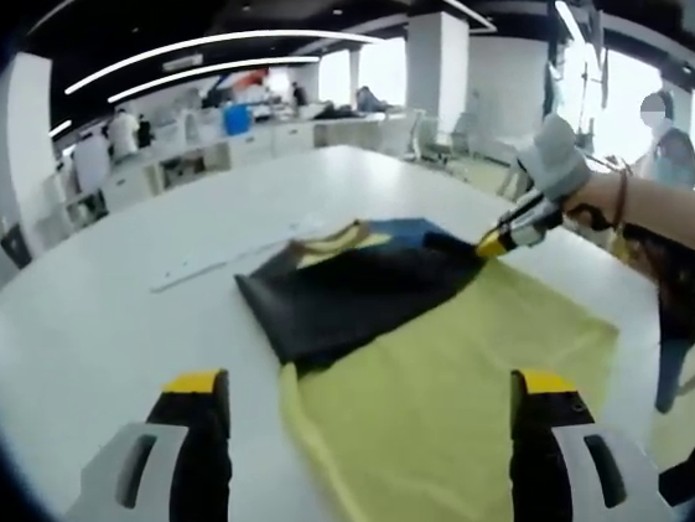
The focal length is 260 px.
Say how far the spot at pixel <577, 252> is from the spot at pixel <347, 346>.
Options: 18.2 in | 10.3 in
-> 18.2 in
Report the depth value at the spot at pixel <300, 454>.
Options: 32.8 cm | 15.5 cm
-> 15.5 cm
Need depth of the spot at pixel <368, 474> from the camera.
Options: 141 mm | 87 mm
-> 141 mm
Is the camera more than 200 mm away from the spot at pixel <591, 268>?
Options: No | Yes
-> Yes
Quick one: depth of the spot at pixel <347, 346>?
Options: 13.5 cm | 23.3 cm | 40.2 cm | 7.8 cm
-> 23.3 cm
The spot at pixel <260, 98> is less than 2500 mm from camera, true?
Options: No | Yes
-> No
